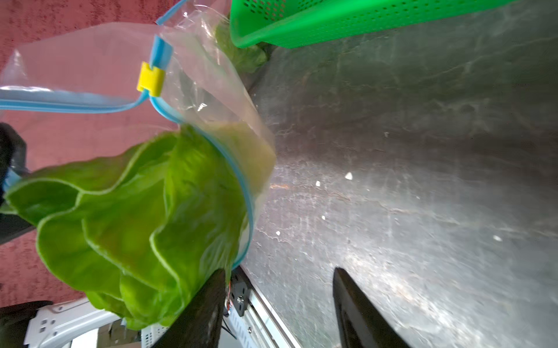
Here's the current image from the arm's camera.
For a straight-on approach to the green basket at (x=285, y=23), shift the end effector 1 centimeter right and 12 centimeters up.
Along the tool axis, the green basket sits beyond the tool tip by 18 centimeters.
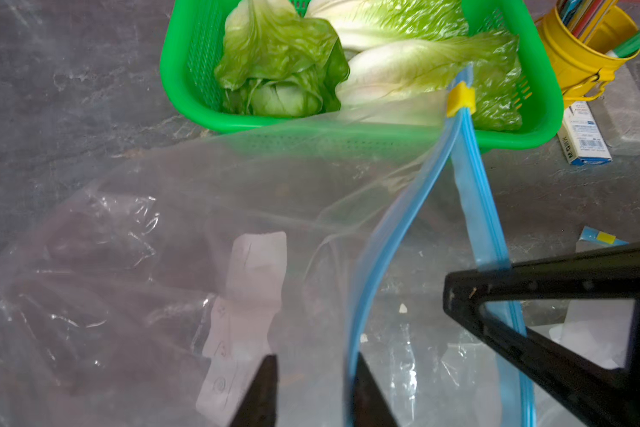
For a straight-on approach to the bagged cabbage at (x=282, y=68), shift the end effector 2 centimeters left and 7 centimeters up.
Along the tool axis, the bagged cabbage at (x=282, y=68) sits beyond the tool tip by 20 centimeters.
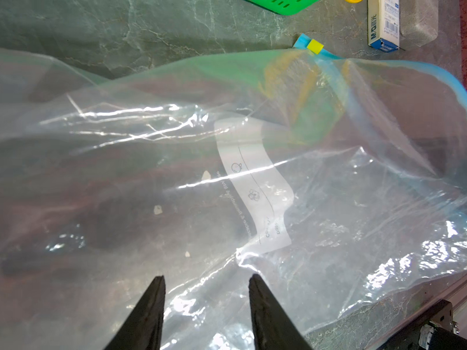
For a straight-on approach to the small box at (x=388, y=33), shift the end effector 25 centimeters right and 13 centimeters up.
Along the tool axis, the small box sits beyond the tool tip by 26 centimeters.
